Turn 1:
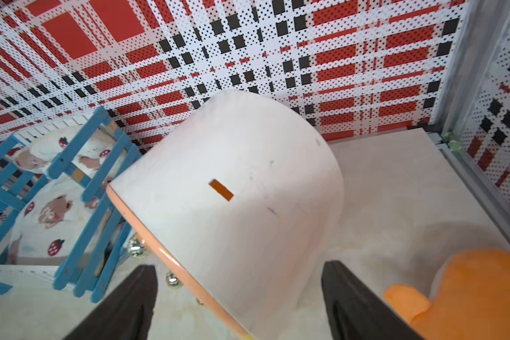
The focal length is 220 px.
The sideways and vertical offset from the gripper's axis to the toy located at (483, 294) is 227 millimeters right and 112 millimeters down.
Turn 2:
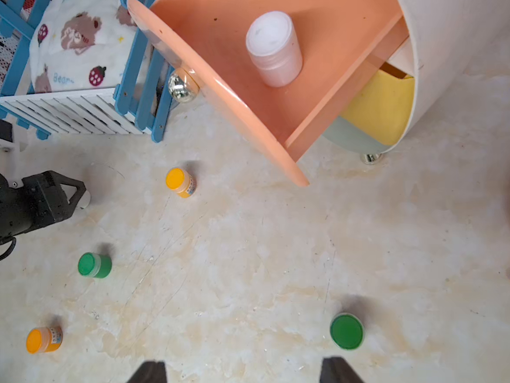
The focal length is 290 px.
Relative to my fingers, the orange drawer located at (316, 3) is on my right.
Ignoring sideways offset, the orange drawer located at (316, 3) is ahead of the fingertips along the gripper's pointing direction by 208 millimeters.
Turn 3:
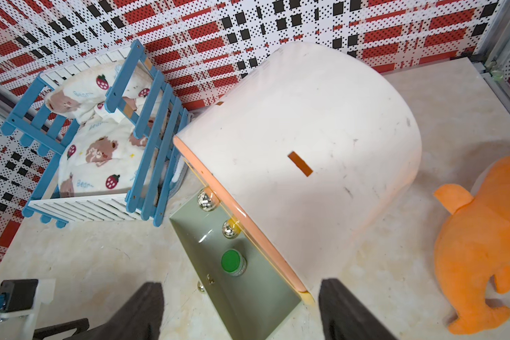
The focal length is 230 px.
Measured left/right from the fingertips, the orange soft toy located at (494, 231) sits 290 millimeters right.
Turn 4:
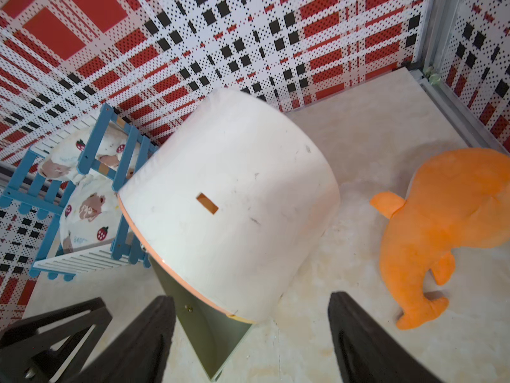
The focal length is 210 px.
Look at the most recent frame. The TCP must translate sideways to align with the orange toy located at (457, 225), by 238 millimeters right.
